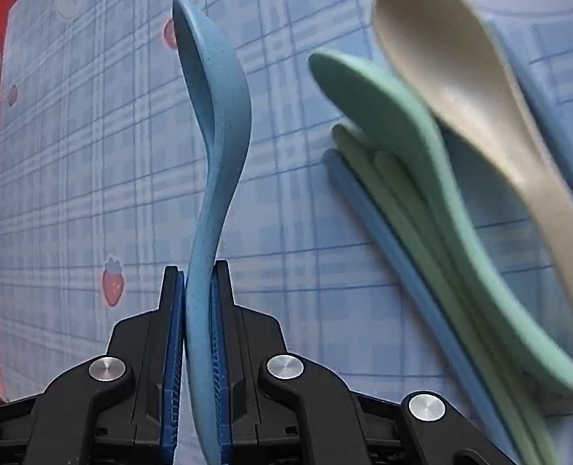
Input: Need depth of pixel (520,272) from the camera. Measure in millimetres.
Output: around 135 millimetres
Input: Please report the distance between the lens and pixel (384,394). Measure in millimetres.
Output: around 162 millimetres
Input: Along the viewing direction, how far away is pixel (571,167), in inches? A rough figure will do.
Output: around 5 inches
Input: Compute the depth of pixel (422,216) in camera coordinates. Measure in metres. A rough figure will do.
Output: around 0.15 metres
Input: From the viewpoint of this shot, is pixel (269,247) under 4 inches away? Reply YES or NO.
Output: NO
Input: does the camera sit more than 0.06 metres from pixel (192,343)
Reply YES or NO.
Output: YES
